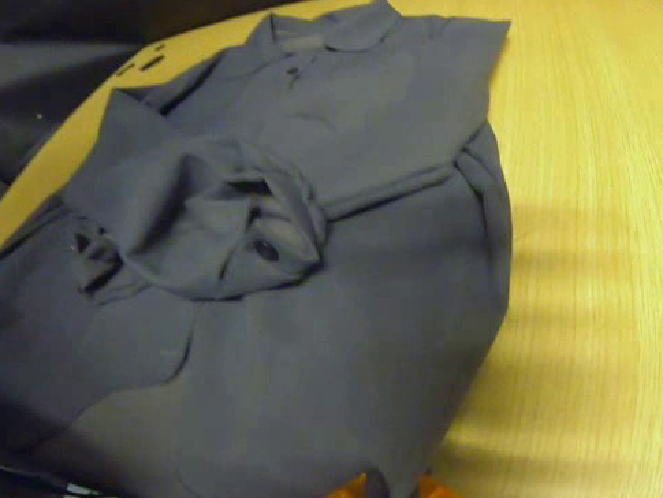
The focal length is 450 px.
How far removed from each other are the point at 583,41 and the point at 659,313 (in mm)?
353

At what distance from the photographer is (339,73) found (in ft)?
1.319

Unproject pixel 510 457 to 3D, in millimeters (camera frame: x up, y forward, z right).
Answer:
(-110, 171, 83)

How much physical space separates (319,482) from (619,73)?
1.443 feet

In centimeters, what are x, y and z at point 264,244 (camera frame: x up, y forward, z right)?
(0.4, 25.5, -3.9)

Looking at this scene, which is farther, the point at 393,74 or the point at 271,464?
the point at 393,74

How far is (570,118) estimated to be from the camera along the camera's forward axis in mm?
300

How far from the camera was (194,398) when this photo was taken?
209 mm

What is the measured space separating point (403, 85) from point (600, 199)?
7.94 inches

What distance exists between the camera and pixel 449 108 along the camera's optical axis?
32.1 centimetres

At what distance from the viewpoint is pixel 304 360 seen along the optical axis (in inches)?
8.04

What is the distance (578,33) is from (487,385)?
1.438 feet

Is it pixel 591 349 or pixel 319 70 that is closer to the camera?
pixel 591 349

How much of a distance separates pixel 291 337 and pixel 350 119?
219 mm

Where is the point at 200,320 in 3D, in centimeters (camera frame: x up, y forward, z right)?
(-4.5, 24.1, -7.6)

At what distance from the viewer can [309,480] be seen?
160mm

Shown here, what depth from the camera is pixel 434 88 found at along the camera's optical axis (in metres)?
0.344

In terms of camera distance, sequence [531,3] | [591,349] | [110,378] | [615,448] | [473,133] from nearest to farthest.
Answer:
[615,448], [591,349], [110,378], [473,133], [531,3]

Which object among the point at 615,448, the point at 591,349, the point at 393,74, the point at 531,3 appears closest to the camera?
the point at 615,448

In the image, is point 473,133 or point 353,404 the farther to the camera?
point 473,133

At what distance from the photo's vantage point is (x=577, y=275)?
8.76 inches

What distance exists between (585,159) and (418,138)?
123 millimetres

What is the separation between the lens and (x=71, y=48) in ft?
2.373
